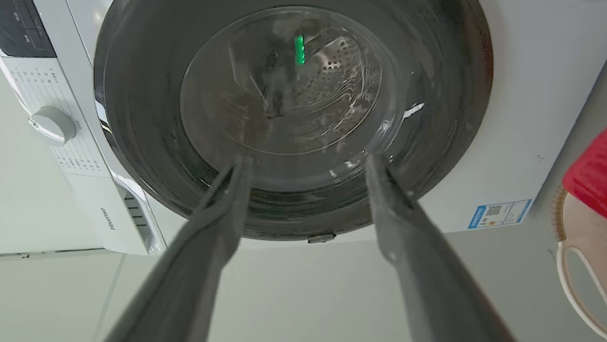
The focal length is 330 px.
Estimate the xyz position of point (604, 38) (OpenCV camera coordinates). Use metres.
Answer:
(0.435, -0.189, 0.449)

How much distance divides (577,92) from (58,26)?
2.401ft

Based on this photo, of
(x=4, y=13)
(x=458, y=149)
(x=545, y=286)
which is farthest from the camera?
(x=545, y=286)

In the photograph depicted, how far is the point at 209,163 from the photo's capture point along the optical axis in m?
0.49

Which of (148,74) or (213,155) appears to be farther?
(213,155)

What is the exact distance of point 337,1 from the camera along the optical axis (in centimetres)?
34.6

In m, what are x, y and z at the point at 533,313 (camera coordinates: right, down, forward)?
(0.513, 0.319, 0.749)

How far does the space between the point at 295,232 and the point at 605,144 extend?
438 mm

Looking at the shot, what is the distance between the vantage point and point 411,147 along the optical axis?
49.8cm

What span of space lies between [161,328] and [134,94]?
1.230ft

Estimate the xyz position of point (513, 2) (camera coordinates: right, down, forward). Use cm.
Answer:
(26.5, -21.3, 39.6)

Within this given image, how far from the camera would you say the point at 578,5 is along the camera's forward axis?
0.41m

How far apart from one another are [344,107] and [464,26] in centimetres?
20.2

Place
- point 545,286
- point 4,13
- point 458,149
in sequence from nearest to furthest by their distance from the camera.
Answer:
1. point 4,13
2. point 458,149
3. point 545,286

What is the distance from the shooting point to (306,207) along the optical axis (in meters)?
0.57

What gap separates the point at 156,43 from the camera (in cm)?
34.1

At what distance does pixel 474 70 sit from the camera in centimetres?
39.6

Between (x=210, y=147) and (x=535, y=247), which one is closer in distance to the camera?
(x=210, y=147)

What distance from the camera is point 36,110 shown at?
0.44m

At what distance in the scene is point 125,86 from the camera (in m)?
0.37

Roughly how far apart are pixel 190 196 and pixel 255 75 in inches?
8.14

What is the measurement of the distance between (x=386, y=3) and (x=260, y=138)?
269 millimetres
